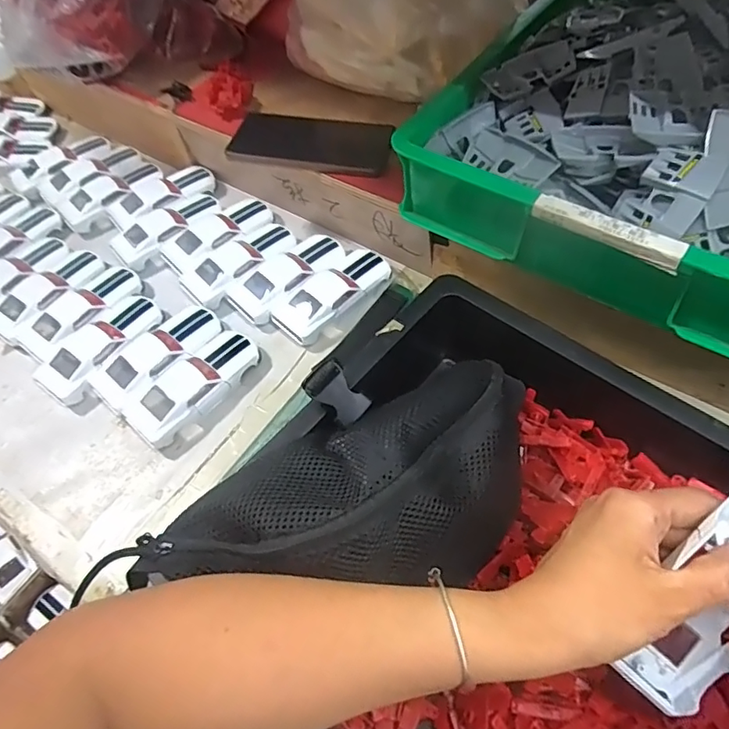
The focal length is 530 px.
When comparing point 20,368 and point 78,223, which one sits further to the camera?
point 78,223

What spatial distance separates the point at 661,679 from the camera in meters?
0.28

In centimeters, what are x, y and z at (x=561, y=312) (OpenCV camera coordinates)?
(18.4, -4.9, 49.6)

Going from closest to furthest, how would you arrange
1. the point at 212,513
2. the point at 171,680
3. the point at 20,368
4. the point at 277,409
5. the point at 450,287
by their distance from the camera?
the point at 171,680
the point at 212,513
the point at 450,287
the point at 277,409
the point at 20,368

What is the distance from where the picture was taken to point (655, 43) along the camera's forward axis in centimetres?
38.4

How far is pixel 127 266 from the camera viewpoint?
0.57 meters

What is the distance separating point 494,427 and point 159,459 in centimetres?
29.3

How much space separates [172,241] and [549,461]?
1.450ft

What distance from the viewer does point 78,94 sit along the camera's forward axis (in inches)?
26.95

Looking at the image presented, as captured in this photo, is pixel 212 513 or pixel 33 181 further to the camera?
pixel 33 181

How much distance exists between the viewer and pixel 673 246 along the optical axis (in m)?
0.34

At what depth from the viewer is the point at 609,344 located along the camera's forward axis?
0.49 m

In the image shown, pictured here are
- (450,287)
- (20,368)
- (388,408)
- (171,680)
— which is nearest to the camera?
(171,680)

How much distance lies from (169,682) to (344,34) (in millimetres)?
564

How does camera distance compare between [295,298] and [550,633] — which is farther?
[295,298]

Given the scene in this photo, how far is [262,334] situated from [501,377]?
25.4cm

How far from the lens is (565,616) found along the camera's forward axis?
0.811 feet

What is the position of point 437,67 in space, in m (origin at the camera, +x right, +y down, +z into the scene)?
(0.073, -0.297, 0.531)

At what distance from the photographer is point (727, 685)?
1.010ft

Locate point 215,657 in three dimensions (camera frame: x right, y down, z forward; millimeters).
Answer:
(-69, 136, 247)

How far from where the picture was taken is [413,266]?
560 mm

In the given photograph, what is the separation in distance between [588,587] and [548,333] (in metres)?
0.20

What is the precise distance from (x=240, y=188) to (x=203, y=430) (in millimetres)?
314
